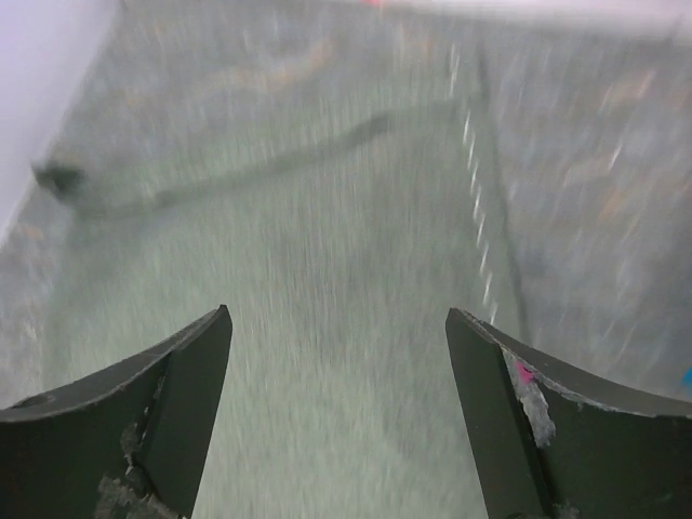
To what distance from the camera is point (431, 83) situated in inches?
14.25

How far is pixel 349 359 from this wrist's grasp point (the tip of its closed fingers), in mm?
197

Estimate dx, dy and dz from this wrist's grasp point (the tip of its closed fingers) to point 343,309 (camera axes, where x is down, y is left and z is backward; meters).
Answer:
(0.020, -0.001, -0.199)

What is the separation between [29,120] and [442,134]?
57.0cm

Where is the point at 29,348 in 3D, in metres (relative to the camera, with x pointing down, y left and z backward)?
(0.100, 0.358, -0.476)

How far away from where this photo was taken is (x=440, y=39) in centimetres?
36.8

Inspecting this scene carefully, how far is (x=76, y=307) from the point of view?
0.462 m

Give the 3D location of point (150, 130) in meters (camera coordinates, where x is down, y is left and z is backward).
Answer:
(-0.149, 0.220, -0.479)

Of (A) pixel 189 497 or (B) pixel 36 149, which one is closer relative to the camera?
(A) pixel 189 497

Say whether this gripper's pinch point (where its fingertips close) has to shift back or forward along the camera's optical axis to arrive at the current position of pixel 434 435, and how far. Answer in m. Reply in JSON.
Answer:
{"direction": "forward", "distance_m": 0.153}

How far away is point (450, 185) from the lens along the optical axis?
337 millimetres

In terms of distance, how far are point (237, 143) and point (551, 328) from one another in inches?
13.03

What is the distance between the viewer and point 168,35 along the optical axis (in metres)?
0.503

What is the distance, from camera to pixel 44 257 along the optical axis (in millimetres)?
499

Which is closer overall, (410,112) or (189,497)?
(189,497)

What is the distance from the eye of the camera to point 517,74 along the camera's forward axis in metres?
0.336

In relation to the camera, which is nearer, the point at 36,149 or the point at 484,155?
the point at 484,155

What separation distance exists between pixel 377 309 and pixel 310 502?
157mm

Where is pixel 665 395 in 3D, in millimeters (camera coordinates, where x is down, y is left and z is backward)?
(83, -199, -259)

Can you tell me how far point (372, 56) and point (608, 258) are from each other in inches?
10.42

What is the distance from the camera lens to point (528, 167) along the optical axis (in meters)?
0.318

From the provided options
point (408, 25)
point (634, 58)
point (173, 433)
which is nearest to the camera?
point (173, 433)

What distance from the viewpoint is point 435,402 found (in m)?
0.307

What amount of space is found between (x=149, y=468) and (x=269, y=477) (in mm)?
287

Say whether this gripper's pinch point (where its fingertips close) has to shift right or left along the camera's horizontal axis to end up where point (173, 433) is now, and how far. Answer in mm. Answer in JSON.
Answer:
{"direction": "left", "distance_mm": 38}

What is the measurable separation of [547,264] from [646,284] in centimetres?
6.0

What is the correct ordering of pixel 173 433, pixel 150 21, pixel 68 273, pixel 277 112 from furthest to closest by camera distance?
pixel 150 21
pixel 68 273
pixel 277 112
pixel 173 433
